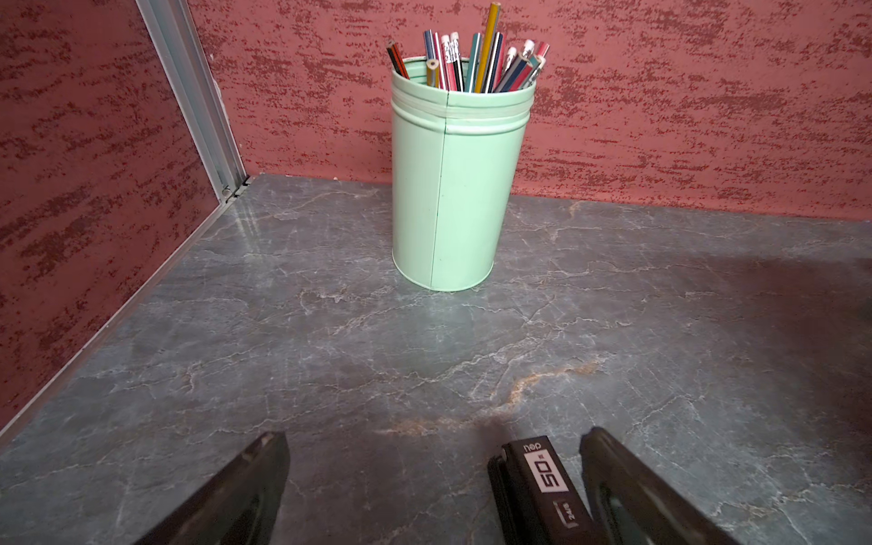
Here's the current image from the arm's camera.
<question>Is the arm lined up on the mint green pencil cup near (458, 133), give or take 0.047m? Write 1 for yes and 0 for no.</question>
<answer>0</answer>
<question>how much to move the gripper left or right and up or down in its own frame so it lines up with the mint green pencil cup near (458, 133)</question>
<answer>0.016m to the right and 0.073m up</answer>
